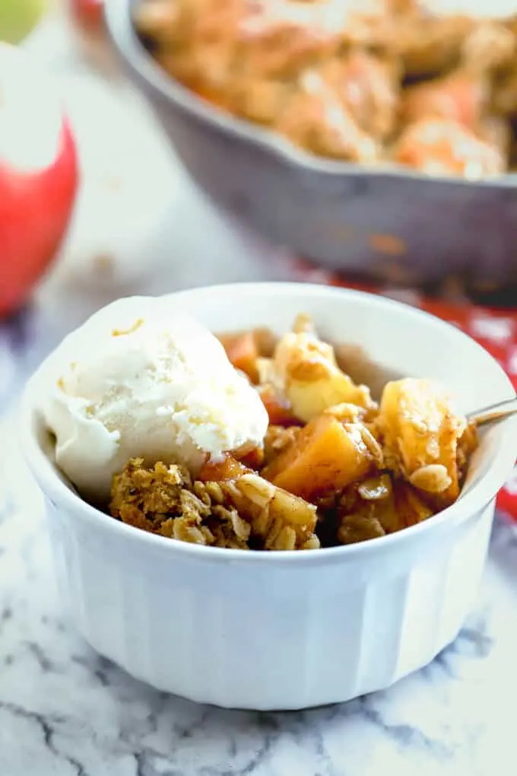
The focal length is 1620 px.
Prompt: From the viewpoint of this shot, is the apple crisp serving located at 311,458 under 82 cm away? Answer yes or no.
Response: Yes.

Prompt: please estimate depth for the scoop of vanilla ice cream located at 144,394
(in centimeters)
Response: 35.4 cm.

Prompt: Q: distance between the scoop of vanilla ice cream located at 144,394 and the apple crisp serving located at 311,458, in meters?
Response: 0.039 m.

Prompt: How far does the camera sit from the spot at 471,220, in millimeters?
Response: 449 mm.

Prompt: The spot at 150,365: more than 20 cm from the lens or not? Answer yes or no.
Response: Yes.

